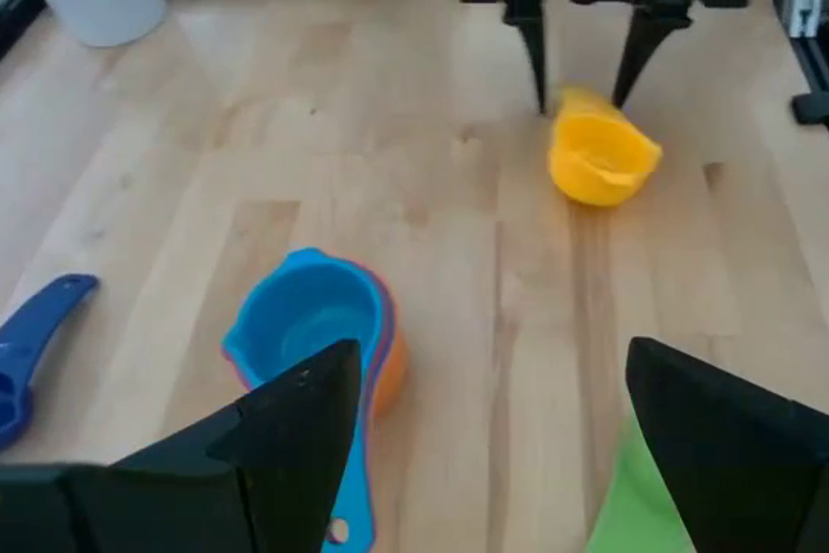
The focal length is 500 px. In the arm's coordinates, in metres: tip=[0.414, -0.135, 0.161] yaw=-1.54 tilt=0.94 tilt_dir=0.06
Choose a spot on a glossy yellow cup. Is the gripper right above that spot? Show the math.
Glossy yellow cup: pixel (605, 155)
Spot straight below the gripper: (489, 505)
Gap right in the image ≈ 0.088 m
Gap up in the image ≈ 0.211 m
Image right, in the arm's axes = (cos(yaw), sin(yaw)) = (cos(-1.54), sin(-1.54)) = (0.031, -1.000)
Image up, in the arm's axes = (-sin(yaw), cos(yaw)) = (1.000, 0.031)
Move = gap right · image right + gap up · image up = 0.088 · (0.031, -1.000) + 0.211 · (1.000, 0.031) = (0.214, -0.081) m
Goal = tip + move = (0.414, -0.135) + (0.214, -0.081) = (0.628, -0.216) m
Distance to move = √(0.214² + (-0.081)²) = 0.229 m
Lined up (within 0.02 m)? 0.229 ≥ 0.02, so no
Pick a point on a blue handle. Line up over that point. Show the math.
Blue handle: pixel (8, 355)
Spot straight below the gripper: (489, 505)
Gap right in the image ≈ -0.279 m
Gap up in the image ≈ 0.081 m
Image right, in the arm's axes = (cos(yaw), sin(yaw)) = (cos(-1.54), sin(-1.54)) = (0.031, -1.000)
Image up, in the arm's axes = (-sin(yaw), cos(yaw)) = (1.000, 0.031)
Move = gap right · image right + gap up · image up = -0.279 · (0.031, -1.000) + 0.081 · (1.000, 0.031) = (0.072, 0.282) m
Goal = tip + move = (0.414, -0.135) + (0.072, 0.282) = (0.486, 0.147) m
Distance to move = √(0.072² + 0.282²) = 0.291 m
Lined up before the move (within 0.02 m)? 0.291 ≥ 0.02, so no
